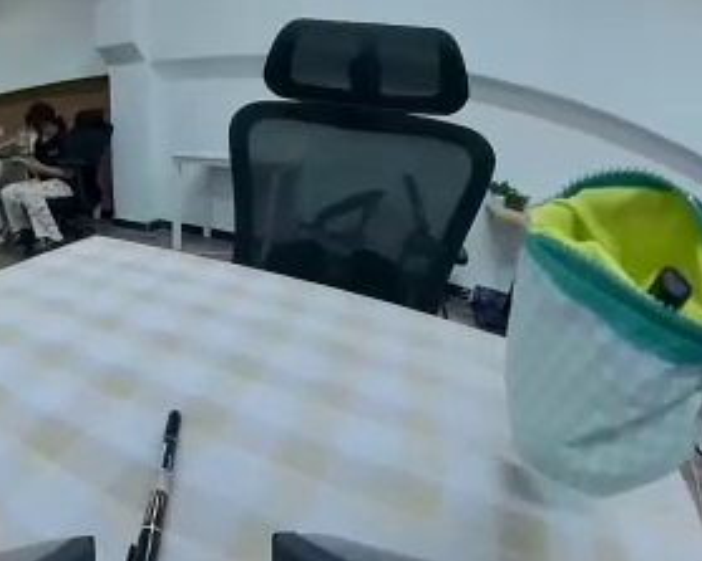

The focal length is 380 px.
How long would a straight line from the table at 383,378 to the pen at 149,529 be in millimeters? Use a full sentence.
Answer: The straight-line distance between the table at 383,378 and the pen at 149,529 is 234 millimeters.
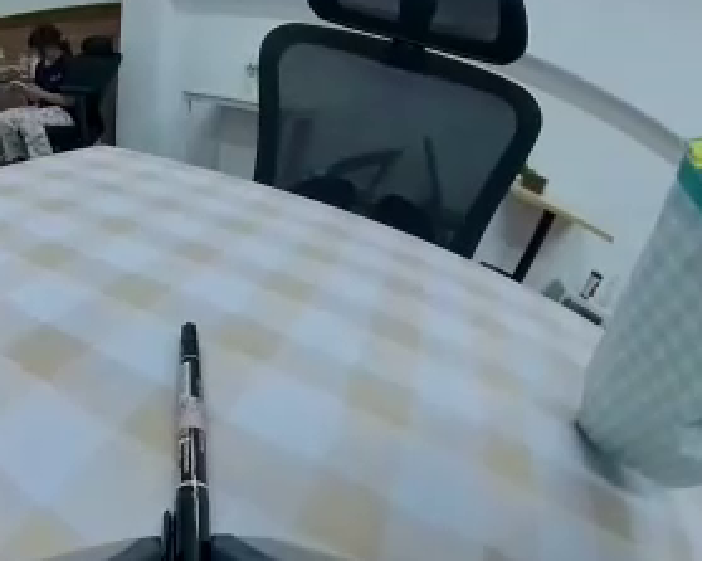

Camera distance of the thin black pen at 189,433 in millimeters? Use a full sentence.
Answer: As far as I can tell, the thin black pen at 189,433 is 129 millimeters from the camera.
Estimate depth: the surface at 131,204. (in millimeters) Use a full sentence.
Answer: The surface at 131,204 appears at a camera distance of 324 millimeters.
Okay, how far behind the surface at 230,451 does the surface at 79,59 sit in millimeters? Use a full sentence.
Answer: The depth gap between the surface at 230,451 and the farther surface at 79,59 is 1997 millimeters.
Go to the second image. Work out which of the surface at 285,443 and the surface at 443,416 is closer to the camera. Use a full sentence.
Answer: Comparing how far the surface at 285,443 and the surface at 443,416 are from the camera, the nearer is the surface at 285,443.
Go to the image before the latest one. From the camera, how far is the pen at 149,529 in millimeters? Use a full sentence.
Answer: The range from the camera to the pen at 149,529 is 145 millimeters.
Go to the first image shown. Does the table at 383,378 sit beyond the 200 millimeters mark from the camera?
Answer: yes
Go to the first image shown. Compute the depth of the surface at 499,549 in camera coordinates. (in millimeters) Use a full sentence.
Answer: From the lens, the surface at 499,549 is about 203 millimeters away.
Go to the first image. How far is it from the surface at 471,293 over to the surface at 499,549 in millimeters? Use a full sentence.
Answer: As the crow flies, the surface at 471,293 to the surface at 499,549 is 2828 millimeters.
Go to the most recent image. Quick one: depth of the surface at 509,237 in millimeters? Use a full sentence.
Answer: The surface at 509,237 lies at roughly 2813 millimeters from the camera.
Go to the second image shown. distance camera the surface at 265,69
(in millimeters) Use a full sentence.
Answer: Seen from the camera, the surface at 265,69 lies at a depth of 729 millimeters.
